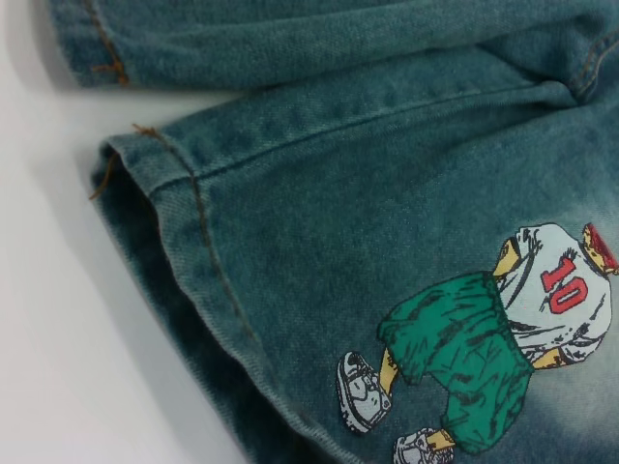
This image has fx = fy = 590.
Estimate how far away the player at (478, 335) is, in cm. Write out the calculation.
Physical size ~ 5.5 cm
Edges: (433, 286), (526, 386)
Apparent size = sqrt((526 - 433)**2 + (386 - 286)**2) = 137 px
Distance from the camera = focal length * physical size / apparent size = 590 * 5.5 / 137 = 23.7 cm
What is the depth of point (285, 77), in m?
0.215
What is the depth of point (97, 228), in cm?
17.5
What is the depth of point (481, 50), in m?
0.284
